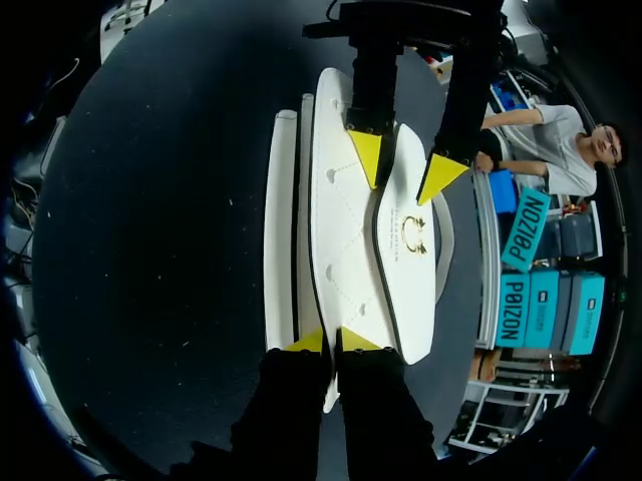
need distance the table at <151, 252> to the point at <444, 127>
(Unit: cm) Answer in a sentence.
The point at <444, 127> lies at a distance from the table at <151, 252> of about 17.7 cm.

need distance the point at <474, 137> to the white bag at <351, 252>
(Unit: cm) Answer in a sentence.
The white bag at <351, 252> lies at a distance from the point at <474, 137> of about 10.0 cm.

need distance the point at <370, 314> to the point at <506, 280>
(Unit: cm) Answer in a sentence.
The point at <506, 280> lies at a distance from the point at <370, 314> of about 95.1 cm.

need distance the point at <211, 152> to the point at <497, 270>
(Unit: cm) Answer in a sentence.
The point at <497, 270> lies at a distance from the point at <211, 152> of about 100.7 cm.

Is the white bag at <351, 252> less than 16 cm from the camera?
yep

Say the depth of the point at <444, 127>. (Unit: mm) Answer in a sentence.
The z-distance from the camera to the point at <444, 127> is 93 mm.

